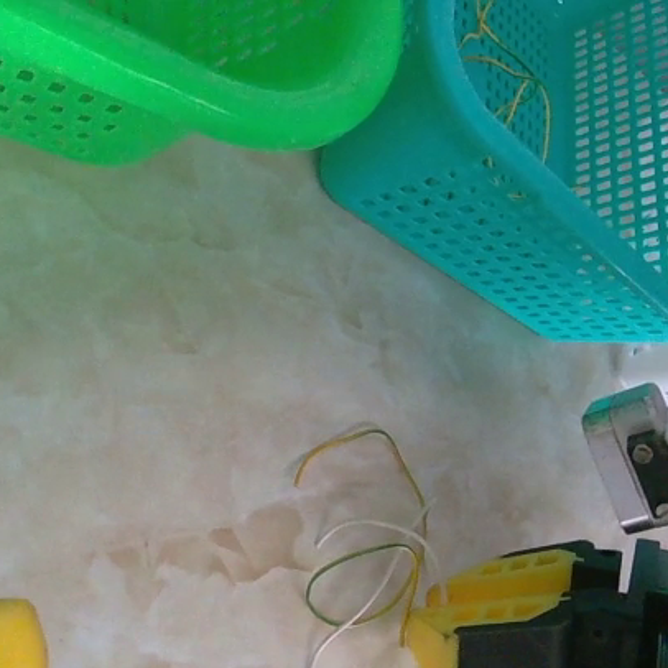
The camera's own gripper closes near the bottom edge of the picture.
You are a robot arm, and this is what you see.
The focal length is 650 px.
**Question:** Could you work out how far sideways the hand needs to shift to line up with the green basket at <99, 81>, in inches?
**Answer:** 2.2 left

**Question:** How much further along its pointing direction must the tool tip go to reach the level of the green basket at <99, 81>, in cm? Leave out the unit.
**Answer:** 7.7

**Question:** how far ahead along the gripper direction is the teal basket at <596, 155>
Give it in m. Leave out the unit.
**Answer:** 0.398

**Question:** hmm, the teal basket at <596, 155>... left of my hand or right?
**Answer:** right

